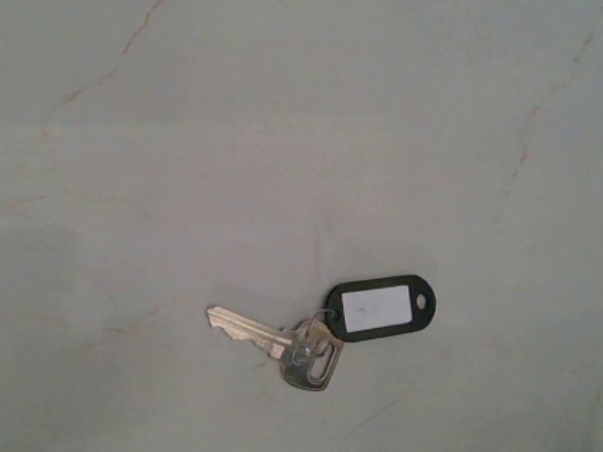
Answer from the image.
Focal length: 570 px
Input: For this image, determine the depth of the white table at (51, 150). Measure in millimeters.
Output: 174
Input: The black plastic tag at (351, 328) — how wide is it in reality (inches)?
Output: 0.9
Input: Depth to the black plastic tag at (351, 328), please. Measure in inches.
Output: 8.1
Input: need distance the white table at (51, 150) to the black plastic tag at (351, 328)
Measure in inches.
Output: 4.7
